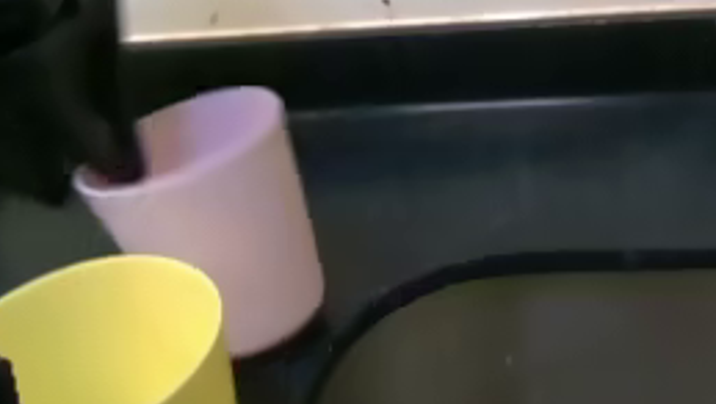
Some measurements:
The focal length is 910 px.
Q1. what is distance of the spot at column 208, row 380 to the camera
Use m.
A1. 0.243 m.

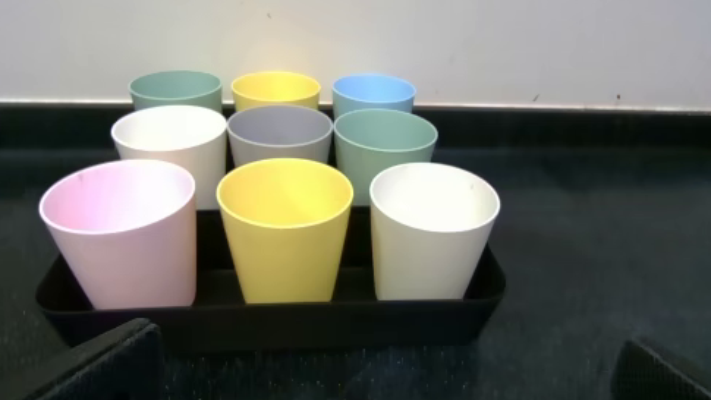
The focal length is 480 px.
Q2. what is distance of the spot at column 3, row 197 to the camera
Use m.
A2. 0.389 m.

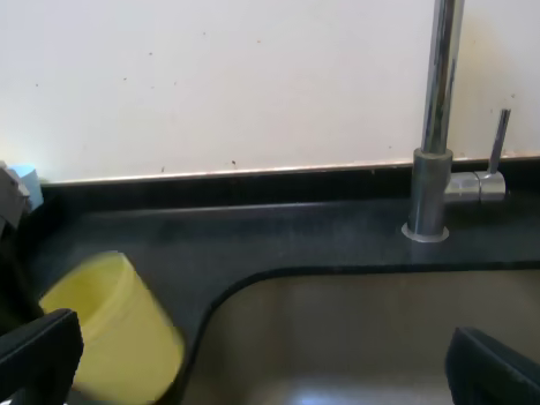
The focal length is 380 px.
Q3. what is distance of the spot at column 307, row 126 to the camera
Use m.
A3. 0.468 m.

